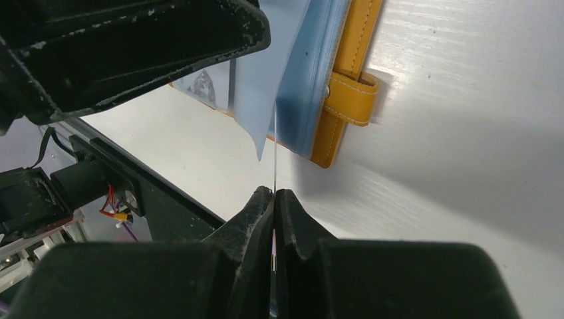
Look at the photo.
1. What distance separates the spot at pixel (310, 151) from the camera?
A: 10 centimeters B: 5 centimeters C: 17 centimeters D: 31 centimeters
C
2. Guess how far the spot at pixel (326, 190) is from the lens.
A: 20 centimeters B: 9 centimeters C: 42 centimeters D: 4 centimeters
A
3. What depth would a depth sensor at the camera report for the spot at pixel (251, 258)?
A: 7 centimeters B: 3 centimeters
A
